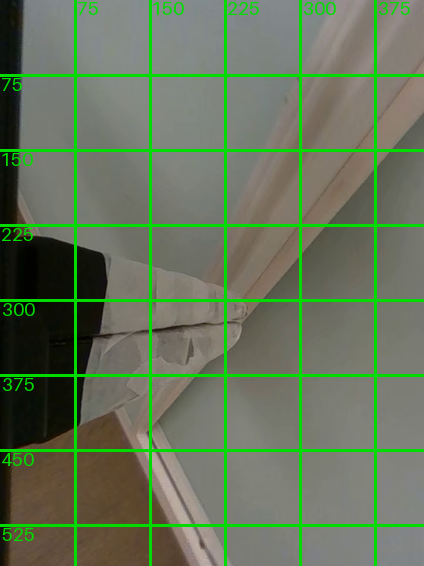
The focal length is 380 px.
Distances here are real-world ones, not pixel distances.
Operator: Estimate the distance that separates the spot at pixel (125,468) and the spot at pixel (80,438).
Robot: approx. 105 millimetres
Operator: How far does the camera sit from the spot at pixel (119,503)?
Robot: approx. 712 millimetres
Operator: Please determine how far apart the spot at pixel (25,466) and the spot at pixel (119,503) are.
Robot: approx. 189 millimetres
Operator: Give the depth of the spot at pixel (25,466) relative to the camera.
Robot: approx. 692 millimetres
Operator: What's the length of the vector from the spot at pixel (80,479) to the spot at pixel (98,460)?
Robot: approx. 44 millimetres
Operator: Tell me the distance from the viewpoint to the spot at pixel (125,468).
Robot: approx. 738 millimetres
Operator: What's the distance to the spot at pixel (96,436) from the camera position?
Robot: approx. 745 millimetres
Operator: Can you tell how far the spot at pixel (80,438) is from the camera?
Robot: approx. 735 millimetres
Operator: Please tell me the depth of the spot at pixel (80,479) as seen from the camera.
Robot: approx. 709 millimetres
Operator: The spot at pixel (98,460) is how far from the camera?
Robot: approx. 730 millimetres
